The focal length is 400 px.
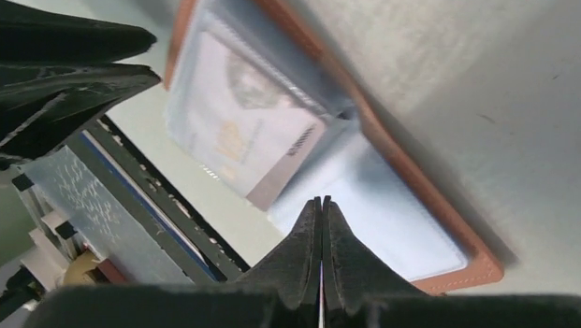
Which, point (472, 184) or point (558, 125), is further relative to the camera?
point (472, 184)

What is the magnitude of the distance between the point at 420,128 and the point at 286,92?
0.151 feet

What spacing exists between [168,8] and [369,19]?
107 mm

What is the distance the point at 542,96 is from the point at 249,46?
0.292 ft

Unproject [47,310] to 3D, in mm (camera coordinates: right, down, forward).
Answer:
(-19, 12, 34)

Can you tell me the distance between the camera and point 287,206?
0.19m

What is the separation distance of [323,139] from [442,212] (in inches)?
1.93

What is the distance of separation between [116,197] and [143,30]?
10.72 inches

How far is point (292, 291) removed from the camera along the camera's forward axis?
7.2 centimetres

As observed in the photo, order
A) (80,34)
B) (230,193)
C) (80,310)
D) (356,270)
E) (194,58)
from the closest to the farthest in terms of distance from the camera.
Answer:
1. (80,310)
2. (356,270)
3. (194,58)
4. (80,34)
5. (230,193)

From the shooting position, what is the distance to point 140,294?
3.4 cm

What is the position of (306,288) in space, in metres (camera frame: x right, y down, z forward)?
(0.003, 0.023, 0.074)

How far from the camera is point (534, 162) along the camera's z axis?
10.9cm

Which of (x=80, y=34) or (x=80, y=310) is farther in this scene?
(x=80, y=34)

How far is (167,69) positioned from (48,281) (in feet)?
3.09

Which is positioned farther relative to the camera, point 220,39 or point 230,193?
point 230,193

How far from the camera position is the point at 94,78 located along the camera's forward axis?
0.18 m

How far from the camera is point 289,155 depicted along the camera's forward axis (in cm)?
15.9

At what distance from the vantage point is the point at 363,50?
12.8cm

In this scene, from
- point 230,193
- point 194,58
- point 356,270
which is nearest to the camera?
point 356,270

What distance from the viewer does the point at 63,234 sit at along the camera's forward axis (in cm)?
75.8

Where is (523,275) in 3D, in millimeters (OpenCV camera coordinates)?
(82, 39, 134)

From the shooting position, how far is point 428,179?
0.444ft
